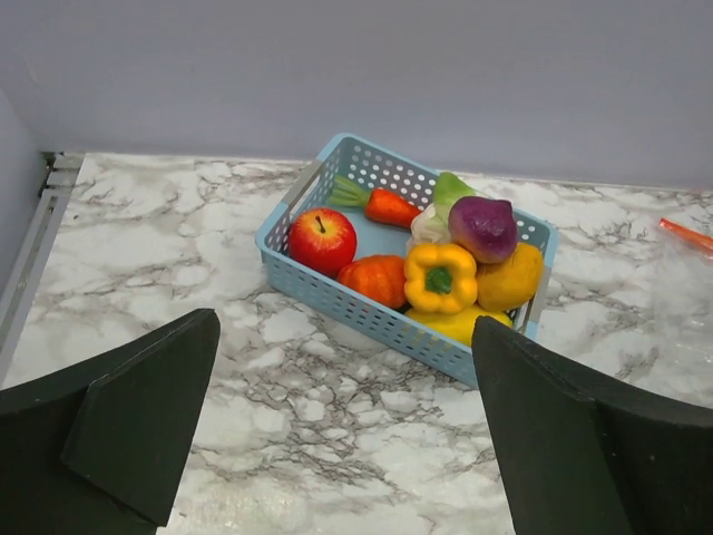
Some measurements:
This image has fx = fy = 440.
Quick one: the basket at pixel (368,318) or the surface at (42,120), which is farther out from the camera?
The surface at (42,120)
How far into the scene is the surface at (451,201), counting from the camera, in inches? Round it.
About 20 in
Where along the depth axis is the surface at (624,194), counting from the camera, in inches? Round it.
About 28 in
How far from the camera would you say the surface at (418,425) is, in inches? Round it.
About 18 in
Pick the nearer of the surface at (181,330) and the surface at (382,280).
The surface at (181,330)
